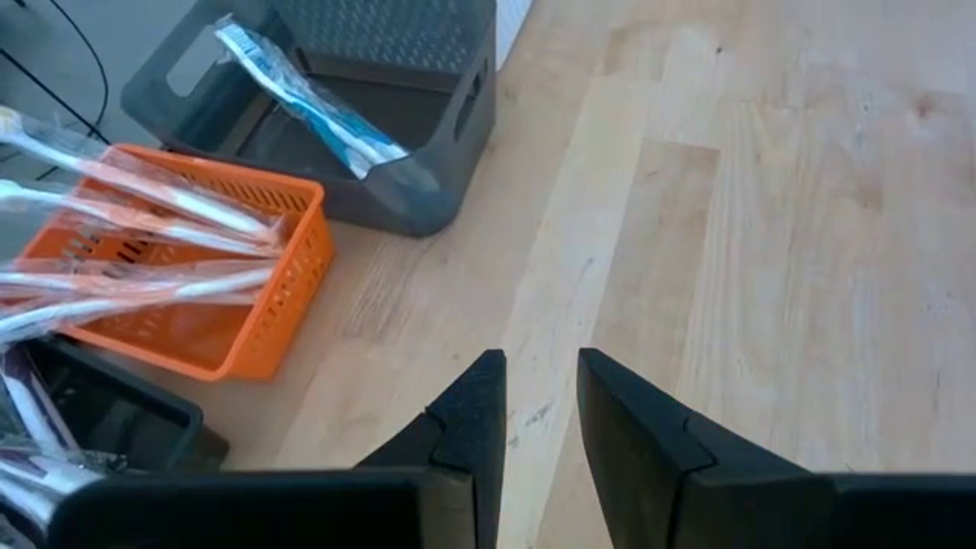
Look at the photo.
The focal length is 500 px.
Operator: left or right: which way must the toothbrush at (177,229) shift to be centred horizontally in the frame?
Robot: right
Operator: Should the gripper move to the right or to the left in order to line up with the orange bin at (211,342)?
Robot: left
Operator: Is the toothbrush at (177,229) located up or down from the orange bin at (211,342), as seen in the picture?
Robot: up
